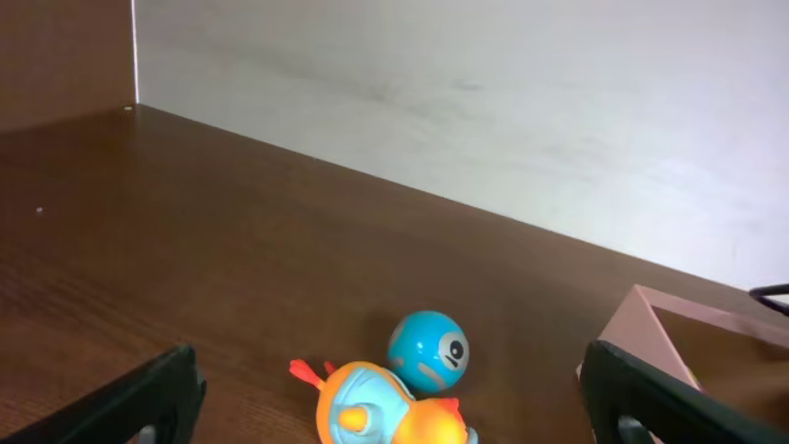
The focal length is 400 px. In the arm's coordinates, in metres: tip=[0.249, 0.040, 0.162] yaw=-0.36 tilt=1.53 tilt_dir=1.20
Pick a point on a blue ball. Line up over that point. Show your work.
Blue ball: at (428, 344)
Spot straight below the gripper: below the image
Offset right in the image: about 0.052 m
Offset up in the image: about 0.131 m
Image right, in the arm's axes = (cos(yaw), sin(yaw)) = (cos(-0.36), sin(-0.36)) = (0.936, -0.352)
Image up, in the arm's axes = (-sin(yaw), cos(yaw)) = (0.352, 0.936)
Move = offset right * image right + offset up * image up = 0.052 * (0.936, -0.352) + 0.131 * (0.352, 0.936) = (0.095, 0.104) m
Target = tip + move = (0.249, 0.040) + (0.095, 0.104) = (0.344, 0.144) m
Distance to move = sqrt(0.095^2 + 0.104^2) = 0.141 m
Lined up already (within 0.02 m)? 0.141 >= 0.02, so no
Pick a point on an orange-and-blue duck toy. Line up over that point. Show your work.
Orange-and-blue duck toy: at (371, 412)
Spot straight below the gripper: below the image
Offset right in the image: about 0.017 m
Offset up in the image: about 0.075 m
Image right, in the arm's axes = (cos(yaw), sin(yaw)) = (cos(-0.36), sin(-0.36)) = (0.936, -0.352)
Image up, in the arm's axes = (-sin(yaw), cos(yaw)) = (0.352, 0.936)
Move = offset right * image right + offset up * image up = 0.017 * (0.936, -0.352) + 0.075 * (0.352, 0.936) = (0.042, 0.064) m
Target = tip + move = (0.249, 0.040) + (0.042, 0.064) = (0.291, 0.104) m
Distance to move = sqrt(0.042^2 + 0.064^2) = 0.077 m
Lined up already (within 0.02 m)? 0.077 >= 0.02, so no
